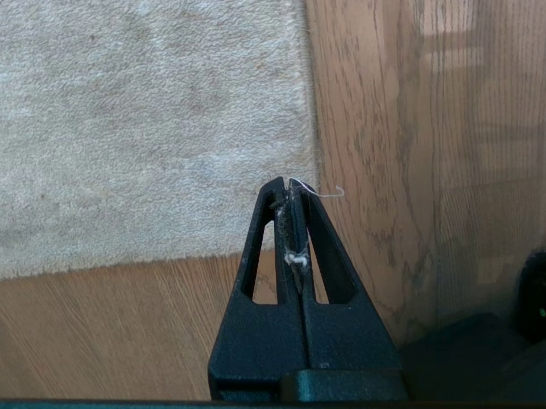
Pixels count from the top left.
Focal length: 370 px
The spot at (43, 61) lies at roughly 0.390 m from the camera.
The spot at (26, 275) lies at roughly 0.499 m from the camera.
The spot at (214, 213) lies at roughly 0.453 m from the camera.
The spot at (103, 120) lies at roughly 0.414 m from the camera.
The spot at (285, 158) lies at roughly 0.430 m from the camera.
